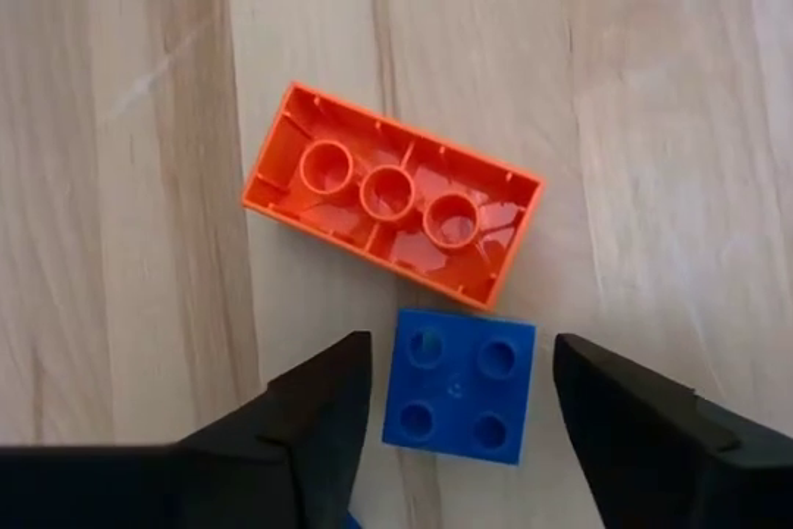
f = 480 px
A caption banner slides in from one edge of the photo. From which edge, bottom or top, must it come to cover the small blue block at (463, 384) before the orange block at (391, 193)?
bottom

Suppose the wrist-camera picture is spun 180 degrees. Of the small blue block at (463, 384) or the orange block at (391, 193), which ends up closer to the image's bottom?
the orange block

